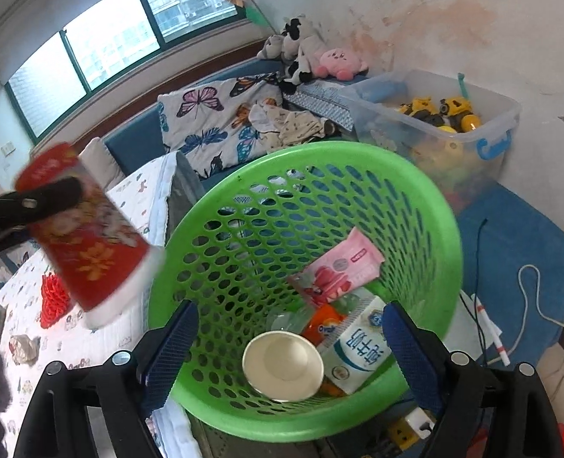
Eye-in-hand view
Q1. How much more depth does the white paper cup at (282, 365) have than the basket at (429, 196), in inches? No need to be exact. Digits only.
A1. 2

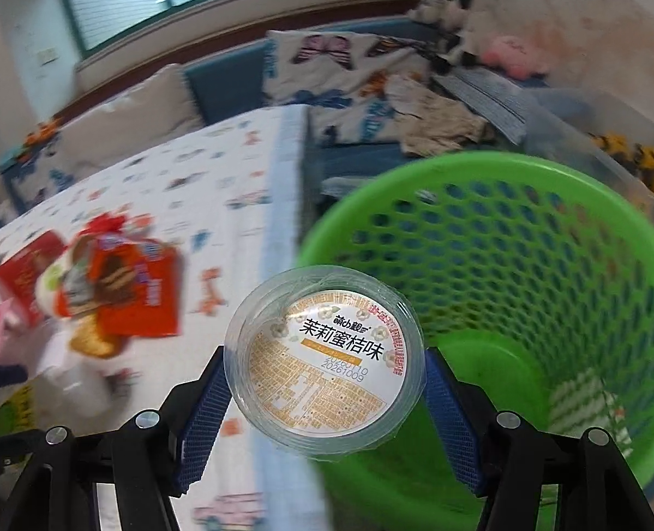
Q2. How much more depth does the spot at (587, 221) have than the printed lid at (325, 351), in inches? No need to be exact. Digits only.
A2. 3

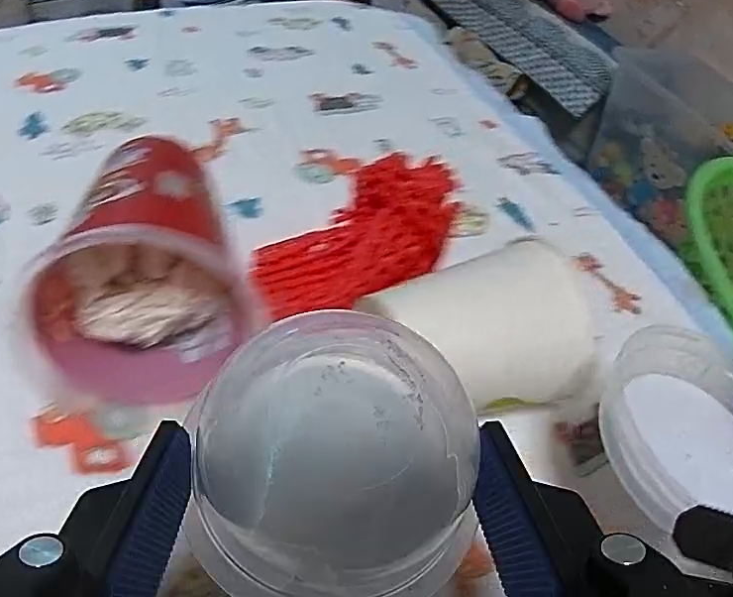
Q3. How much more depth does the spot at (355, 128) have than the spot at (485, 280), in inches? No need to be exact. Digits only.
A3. 7

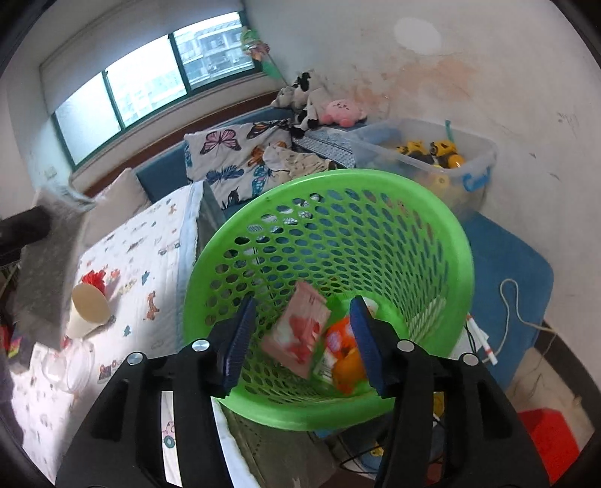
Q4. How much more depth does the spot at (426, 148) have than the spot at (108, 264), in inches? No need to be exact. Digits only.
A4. 9

